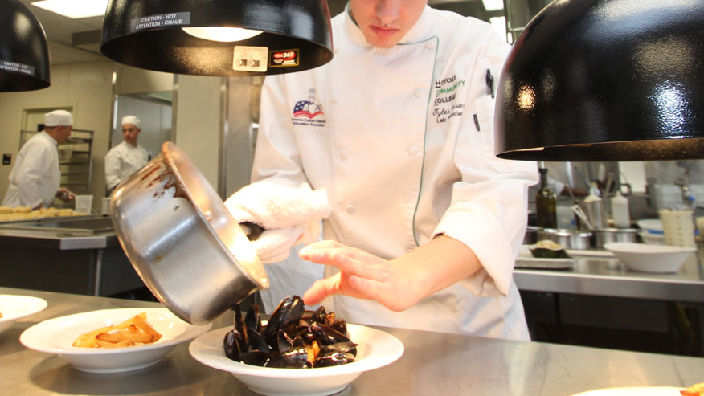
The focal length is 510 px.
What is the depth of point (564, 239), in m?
2.701
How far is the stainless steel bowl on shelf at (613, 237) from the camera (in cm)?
275.8
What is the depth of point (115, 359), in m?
0.823
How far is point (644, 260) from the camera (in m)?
1.954
